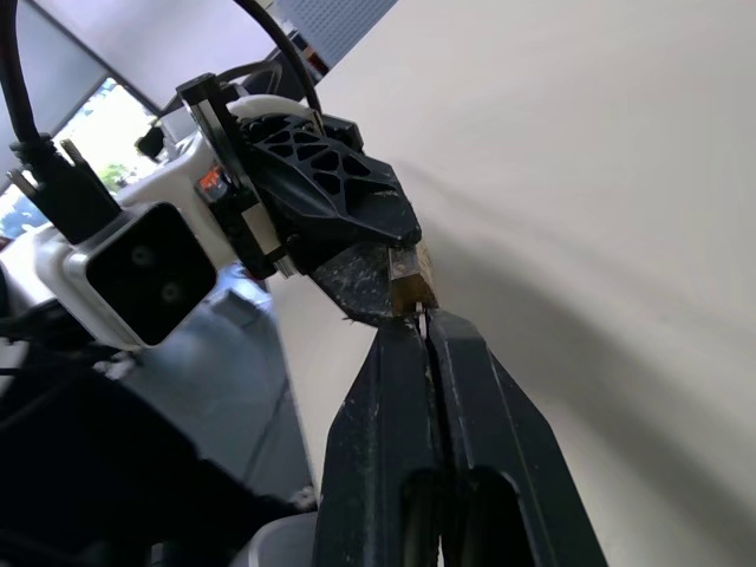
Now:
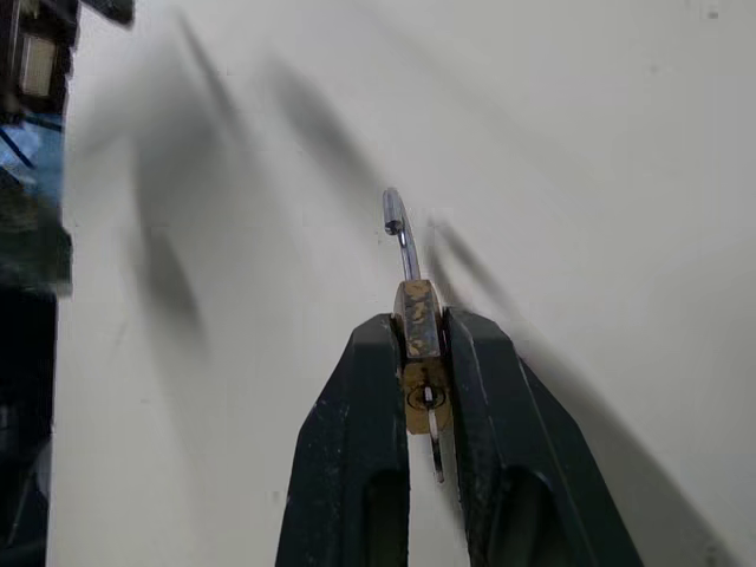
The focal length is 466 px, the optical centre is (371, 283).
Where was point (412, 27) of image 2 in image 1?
[585, 180]
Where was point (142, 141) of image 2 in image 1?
hidden
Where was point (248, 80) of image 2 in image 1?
[444, 230]
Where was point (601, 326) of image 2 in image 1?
out of view
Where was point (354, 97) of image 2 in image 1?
[548, 232]
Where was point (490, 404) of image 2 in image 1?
on the gripper
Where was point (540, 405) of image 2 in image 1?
on the gripper
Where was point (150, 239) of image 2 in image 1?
hidden
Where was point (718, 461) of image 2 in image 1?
out of view
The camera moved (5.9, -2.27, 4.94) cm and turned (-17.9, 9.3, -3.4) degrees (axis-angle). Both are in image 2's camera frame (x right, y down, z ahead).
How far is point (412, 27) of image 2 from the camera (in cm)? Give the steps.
In image 1: (585, 180)
Lens distortion: small
Corrected for the turn = (585, 180) rotated by (17.9, -9.3, 3.4) degrees = (529, 35)
Parallax in x = 529 - 412 = 117 px
Pixels from centre = 529 - 371 = 158 px
Depth = (focal length * move right - pixels from centre * move ahead) / parallax = (466 * 5.9 - 158 * 4.94) / 117 = (2749.4 - 780.52) / 117 = 1968.88 / 117 = 16.8 cm
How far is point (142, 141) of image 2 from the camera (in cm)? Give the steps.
In image 1: hidden, so can't triangulate
Depth by eye ≈ 23.4 cm
